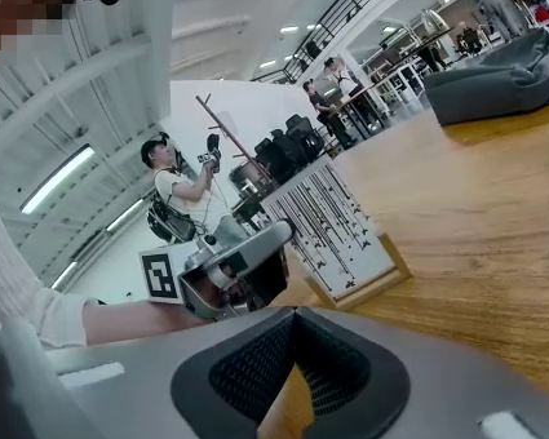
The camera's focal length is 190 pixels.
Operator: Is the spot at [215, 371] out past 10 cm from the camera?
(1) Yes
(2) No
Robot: (2)
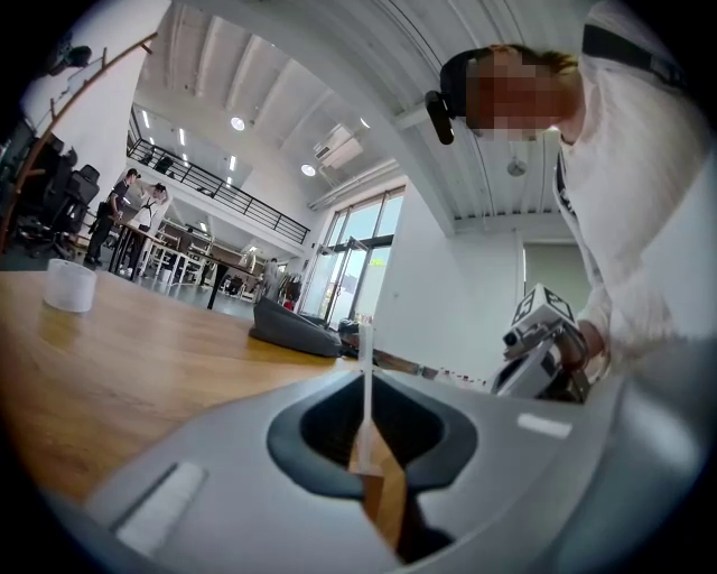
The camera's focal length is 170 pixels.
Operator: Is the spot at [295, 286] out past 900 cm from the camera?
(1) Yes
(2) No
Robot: (2)
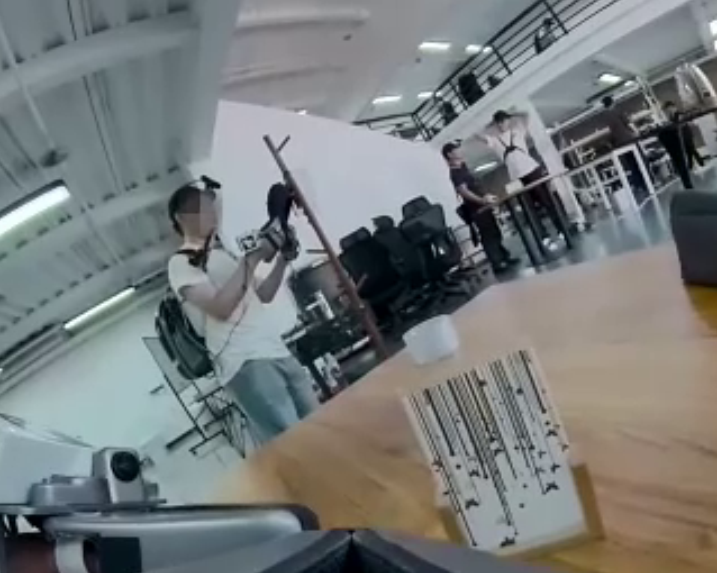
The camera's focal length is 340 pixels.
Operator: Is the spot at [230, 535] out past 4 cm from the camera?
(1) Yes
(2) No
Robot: (1)
